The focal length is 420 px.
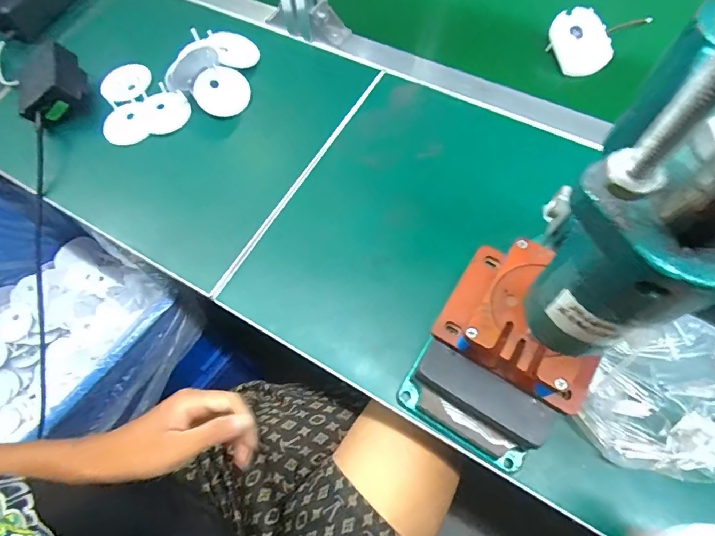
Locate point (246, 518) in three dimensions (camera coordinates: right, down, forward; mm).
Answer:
(-114, 256, 432)

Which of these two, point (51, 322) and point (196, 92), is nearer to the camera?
point (196, 92)

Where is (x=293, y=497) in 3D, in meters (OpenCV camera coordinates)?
(-0.069, 0.248, 0.459)

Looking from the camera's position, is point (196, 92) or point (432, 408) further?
point (196, 92)

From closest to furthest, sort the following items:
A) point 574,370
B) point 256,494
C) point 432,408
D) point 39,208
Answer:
point 574,370
point 432,408
point 256,494
point 39,208

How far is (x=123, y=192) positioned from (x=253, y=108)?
0.233 m

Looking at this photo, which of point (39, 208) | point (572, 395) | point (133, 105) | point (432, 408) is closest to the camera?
point (572, 395)

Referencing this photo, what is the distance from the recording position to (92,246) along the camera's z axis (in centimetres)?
81.8

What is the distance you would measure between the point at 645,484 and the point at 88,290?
87.0 cm

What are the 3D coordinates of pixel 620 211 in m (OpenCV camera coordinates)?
(0.080, -0.017, 0.131)

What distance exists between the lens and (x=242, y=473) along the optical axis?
46.0 centimetres

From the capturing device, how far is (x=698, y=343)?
0.362 metres

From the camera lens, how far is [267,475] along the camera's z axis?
45.3cm

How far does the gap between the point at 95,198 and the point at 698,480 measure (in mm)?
732

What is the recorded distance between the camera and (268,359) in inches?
37.25

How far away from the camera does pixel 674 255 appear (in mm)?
125

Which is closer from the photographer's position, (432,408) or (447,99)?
(432,408)

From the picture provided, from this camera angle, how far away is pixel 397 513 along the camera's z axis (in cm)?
43.5

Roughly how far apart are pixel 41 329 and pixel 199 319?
13.34 inches

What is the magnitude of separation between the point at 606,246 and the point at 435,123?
1.310 feet

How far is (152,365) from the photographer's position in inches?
24.23

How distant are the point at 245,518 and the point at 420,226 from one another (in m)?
0.362

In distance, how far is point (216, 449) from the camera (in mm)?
470
